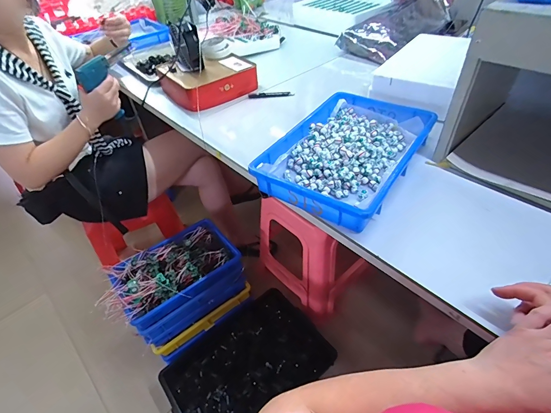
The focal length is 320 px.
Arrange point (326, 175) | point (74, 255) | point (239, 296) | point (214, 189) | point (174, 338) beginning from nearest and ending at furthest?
point (326, 175), point (174, 338), point (239, 296), point (214, 189), point (74, 255)

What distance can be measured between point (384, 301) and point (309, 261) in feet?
1.206

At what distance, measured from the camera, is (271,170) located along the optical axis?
62.8 cm

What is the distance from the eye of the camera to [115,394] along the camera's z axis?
1.085 m

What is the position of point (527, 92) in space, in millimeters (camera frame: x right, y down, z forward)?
(487, -221, 615)

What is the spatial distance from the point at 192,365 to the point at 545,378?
1.025 m

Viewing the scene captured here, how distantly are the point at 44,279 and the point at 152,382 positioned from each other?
82.6cm

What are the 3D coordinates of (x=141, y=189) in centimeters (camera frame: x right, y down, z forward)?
(-43.3, -5.6, 102.6)

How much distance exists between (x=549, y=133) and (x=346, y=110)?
0.460m

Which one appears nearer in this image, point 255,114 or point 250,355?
point 255,114

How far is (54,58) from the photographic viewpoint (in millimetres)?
872

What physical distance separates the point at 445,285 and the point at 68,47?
1179 millimetres

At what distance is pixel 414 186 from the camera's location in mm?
614

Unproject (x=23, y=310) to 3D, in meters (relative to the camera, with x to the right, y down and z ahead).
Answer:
(-1.120, 0.463, 1.413)

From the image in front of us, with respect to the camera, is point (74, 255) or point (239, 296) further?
point (74, 255)

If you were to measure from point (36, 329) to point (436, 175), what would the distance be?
1577 millimetres

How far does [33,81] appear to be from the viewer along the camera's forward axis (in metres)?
0.773

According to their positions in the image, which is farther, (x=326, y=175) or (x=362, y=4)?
(x=362, y=4)

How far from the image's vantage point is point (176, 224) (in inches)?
53.00

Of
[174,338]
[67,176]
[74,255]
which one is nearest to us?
[67,176]

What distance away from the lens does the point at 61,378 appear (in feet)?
3.763

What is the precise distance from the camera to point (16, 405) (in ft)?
3.599

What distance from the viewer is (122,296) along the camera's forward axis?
937 mm
